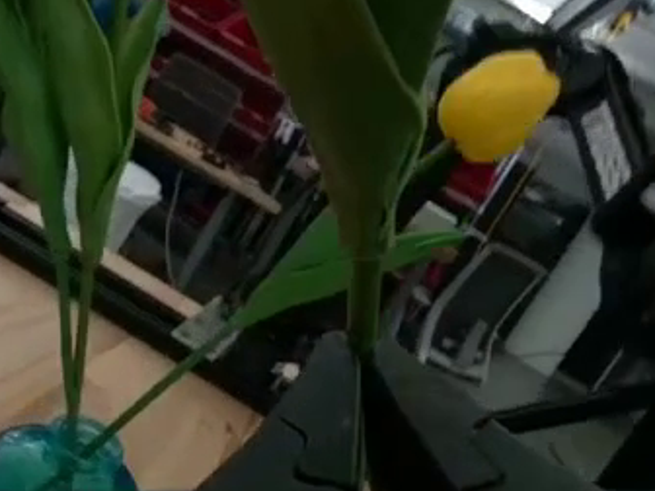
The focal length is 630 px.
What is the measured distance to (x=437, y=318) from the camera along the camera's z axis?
2.99m

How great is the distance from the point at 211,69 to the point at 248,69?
8.15 inches

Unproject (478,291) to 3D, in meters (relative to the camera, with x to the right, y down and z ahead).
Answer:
(0.711, 0.218, 3.004)

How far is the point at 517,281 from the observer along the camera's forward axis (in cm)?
304.1

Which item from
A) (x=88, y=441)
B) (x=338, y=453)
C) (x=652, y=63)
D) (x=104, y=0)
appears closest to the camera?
(x=338, y=453)

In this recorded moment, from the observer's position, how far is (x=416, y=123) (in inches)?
3.32

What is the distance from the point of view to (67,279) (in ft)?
0.77

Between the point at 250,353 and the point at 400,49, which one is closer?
the point at 400,49

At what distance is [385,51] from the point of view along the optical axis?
0.253 feet

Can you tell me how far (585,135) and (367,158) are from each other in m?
0.43

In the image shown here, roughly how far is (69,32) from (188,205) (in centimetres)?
294.6

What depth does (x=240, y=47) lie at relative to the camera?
360.4cm

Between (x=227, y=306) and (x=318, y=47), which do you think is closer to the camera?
(x=318, y=47)

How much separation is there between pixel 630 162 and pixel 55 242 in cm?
36.2

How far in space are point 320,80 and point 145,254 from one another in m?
3.11

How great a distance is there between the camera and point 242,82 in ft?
11.73

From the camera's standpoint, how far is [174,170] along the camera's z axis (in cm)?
299.1

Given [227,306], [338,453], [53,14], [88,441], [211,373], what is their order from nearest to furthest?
1. [338,453]
2. [53,14]
3. [88,441]
4. [211,373]
5. [227,306]

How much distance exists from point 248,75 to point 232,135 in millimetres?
364

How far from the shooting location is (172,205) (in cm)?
304.1

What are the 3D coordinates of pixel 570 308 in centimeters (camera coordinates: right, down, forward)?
(174.7, 46.0, 458.6)

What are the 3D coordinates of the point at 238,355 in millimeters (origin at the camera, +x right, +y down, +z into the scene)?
(-89, 110, 624)

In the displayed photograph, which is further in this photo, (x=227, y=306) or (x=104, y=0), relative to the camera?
(x=227, y=306)
